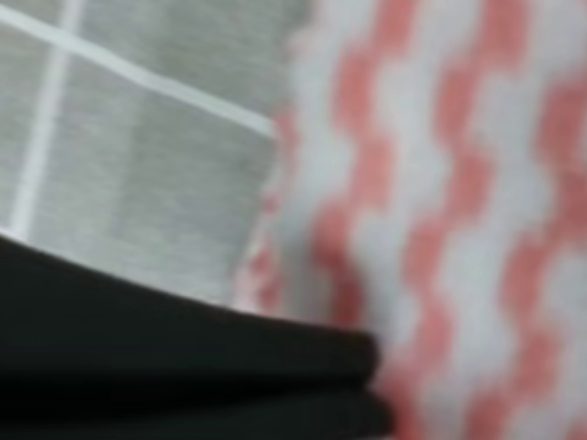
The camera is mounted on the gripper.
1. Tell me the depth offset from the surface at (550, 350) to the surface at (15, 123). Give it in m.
about 0.051 meters
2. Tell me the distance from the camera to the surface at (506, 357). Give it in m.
about 0.151 meters
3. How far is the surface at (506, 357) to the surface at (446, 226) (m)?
about 0.020 meters
